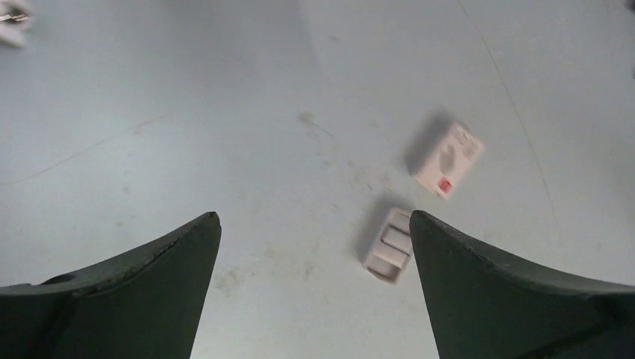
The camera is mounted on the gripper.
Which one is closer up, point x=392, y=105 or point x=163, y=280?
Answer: point x=163, y=280
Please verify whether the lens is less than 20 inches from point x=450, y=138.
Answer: yes
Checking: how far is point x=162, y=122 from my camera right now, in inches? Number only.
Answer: 10.3
